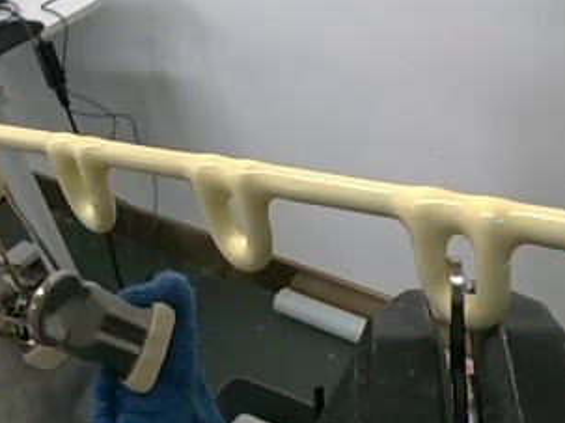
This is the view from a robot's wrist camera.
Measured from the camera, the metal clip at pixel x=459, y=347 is 3.3 inches away.
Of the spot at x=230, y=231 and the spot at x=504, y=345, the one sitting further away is the spot at x=230, y=231.
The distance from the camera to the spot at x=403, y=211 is 3.5 inches.
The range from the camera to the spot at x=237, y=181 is 4.0 inches.
